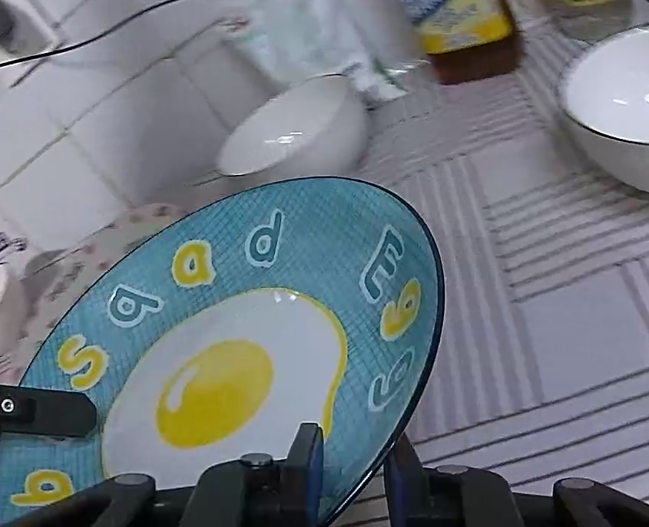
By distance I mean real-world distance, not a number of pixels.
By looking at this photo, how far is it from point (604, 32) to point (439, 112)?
0.150 m

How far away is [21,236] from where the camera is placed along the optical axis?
0.625 meters

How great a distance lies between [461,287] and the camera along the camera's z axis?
0.286 m

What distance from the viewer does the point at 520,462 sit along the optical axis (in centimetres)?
20.5

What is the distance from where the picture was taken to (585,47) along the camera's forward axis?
38.1 centimetres

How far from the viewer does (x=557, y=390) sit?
8.56 inches

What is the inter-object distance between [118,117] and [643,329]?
0.503 metres

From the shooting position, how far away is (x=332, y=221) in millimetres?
194

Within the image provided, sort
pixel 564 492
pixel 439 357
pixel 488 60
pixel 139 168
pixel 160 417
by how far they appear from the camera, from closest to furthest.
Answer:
1. pixel 564 492
2. pixel 160 417
3. pixel 439 357
4. pixel 488 60
5. pixel 139 168

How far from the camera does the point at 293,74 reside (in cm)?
44.7

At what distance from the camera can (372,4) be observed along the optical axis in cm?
45.9

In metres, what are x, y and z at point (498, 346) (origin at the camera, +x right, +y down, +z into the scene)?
(0.080, 0.038, 0.250)

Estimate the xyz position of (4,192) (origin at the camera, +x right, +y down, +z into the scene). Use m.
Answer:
(-0.375, -0.088, 0.584)

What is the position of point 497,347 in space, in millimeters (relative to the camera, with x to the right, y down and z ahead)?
(79, 38, 249)

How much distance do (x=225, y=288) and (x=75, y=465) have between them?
9.3 cm

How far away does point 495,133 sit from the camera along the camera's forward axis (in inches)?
14.21

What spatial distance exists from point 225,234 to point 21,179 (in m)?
0.476

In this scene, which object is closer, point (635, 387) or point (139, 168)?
point (635, 387)

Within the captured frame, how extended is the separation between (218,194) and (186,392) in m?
0.335

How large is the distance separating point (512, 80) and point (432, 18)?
0.254 feet

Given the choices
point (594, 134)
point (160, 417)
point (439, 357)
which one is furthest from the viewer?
point (439, 357)

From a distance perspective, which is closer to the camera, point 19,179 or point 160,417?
point 160,417

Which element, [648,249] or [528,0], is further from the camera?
[528,0]
